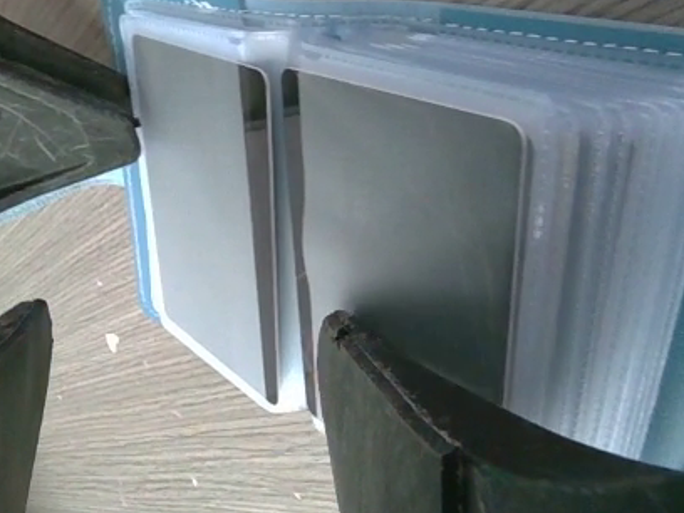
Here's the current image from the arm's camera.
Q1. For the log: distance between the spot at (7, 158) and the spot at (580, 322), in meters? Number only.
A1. 0.134

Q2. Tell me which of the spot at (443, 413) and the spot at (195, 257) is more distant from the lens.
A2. spot at (195, 257)

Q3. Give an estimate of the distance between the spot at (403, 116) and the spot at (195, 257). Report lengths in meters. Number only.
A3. 0.077

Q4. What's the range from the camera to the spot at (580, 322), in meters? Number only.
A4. 0.118

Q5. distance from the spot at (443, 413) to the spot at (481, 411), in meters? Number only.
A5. 0.005

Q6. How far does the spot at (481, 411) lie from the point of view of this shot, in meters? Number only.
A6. 0.095

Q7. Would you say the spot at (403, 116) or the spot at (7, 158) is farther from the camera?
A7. spot at (7, 158)

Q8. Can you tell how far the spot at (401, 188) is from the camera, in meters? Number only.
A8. 0.127

